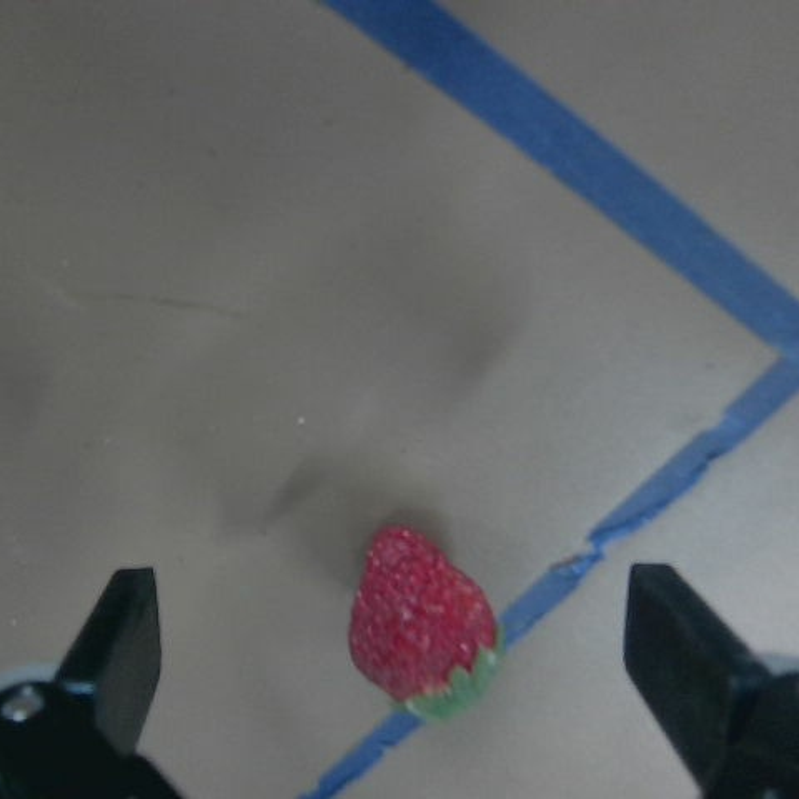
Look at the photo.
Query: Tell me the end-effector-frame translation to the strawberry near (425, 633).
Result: Roughly 0.3 inches to the right, 0.4 inches down and 0.1 inches back.
